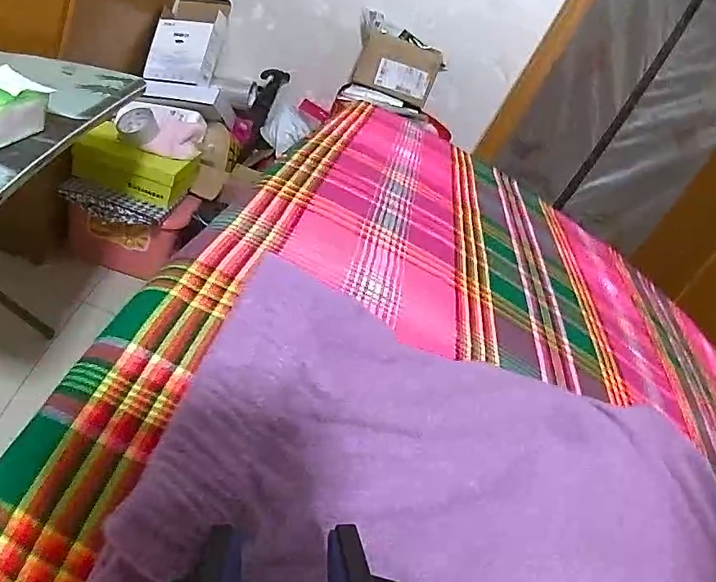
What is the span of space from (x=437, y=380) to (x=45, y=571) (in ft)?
0.56

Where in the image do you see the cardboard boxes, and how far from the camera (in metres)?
(396,66), 1.205 metres

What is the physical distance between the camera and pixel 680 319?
678 millimetres

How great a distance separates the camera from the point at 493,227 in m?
0.48

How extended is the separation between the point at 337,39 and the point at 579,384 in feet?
4.09

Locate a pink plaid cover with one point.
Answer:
(421, 217)

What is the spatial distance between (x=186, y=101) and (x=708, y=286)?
5.245ft

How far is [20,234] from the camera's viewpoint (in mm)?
1028

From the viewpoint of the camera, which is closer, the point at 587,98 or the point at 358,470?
the point at 358,470

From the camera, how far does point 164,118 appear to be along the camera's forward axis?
3.668ft

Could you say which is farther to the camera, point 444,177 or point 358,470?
point 444,177

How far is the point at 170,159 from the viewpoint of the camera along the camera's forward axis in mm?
1081

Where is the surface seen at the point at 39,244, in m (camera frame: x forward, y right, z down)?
(1.047, -0.758, -0.153)

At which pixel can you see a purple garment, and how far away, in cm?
(454, 488), 18.0 cm

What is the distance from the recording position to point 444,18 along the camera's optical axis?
123.3 centimetres

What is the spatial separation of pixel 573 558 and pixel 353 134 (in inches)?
17.41

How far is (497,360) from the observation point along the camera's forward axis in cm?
29.4

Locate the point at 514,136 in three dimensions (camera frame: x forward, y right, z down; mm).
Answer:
(1663, 554, -563)

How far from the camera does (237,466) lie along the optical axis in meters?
0.14

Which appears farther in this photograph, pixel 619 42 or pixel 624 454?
pixel 619 42
